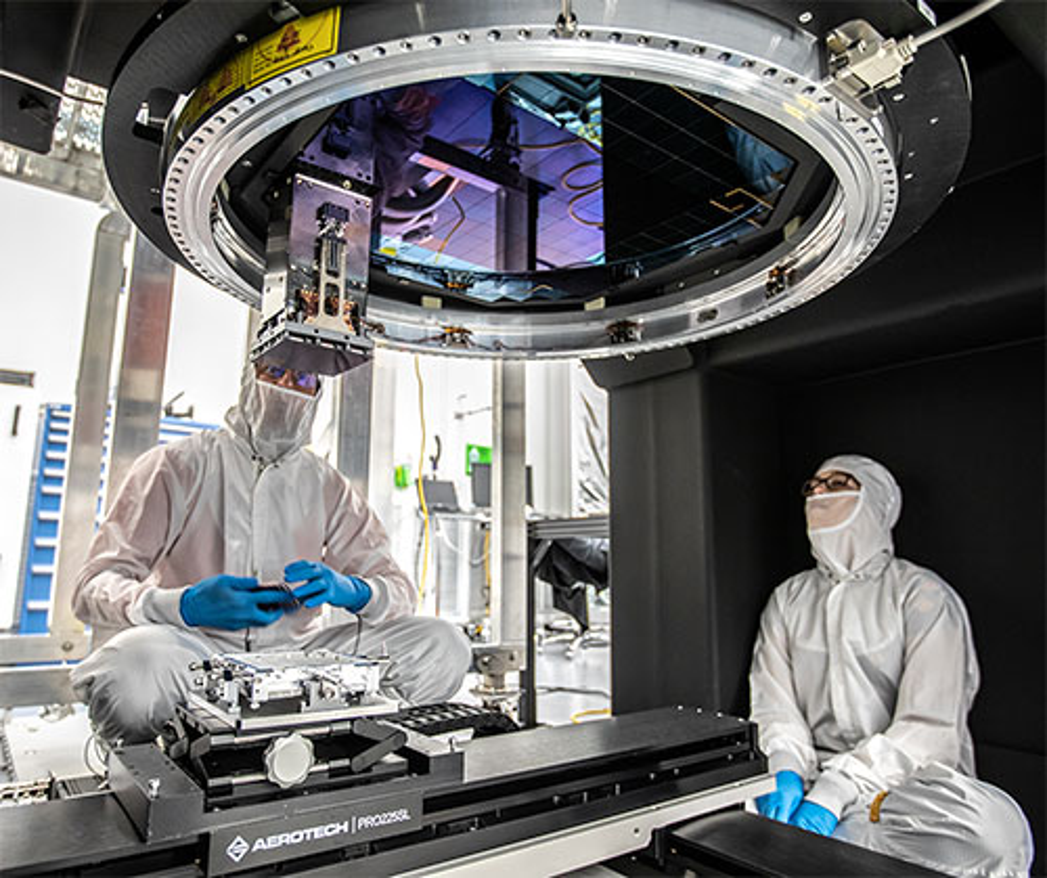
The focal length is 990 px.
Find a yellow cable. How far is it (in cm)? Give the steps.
Location: (419, 487)
Endpoints: (417, 355), (419, 608)
Size in the image = √((419 − 417)² + (608 − 355)²) = 253 px
Physical size ≈ 74.5 cm
Distance = focal length × physical size ÷ size in the image = 990 × 74.5 ÷ 253 = 291.5 cm
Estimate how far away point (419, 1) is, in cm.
114.3
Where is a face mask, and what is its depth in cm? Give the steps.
Location: (840, 531)
Endpoints: (828, 495), (855, 571)
Size in the image = √((855 − 828)² + (571 − 495)²) = 81 px
Physical size ≈ 16.5 cm
Distance = focal length × physical size ÷ size in the image = 990 × 16.5 ÷ 81 = 201.7 cm
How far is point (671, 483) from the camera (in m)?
2.24
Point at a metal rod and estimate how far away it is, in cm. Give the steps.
Location: (88, 422)
Endpoints: (68, 656), (114, 212)
Size in the image = √((114 − 68)² + (656 − 212)²) = 446 px
Physical size ≈ 103.2 cm
Distance = focal length × physical size ÷ size in the image = 990 × 103.2 ÷ 446 = 229.1 cm
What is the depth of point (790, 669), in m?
2.10
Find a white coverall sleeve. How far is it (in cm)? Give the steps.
Location: (914, 705)
Endpoints: (840, 814), (962, 604)
Size in the image = √((962 − 840)² + (814 − 604)²) = 243 px
Physical size ≈ 44.8 cm
Distance = focal length × physical size ÷ size in the image = 990 × 44.8 ÷ 243 = 182.5 cm
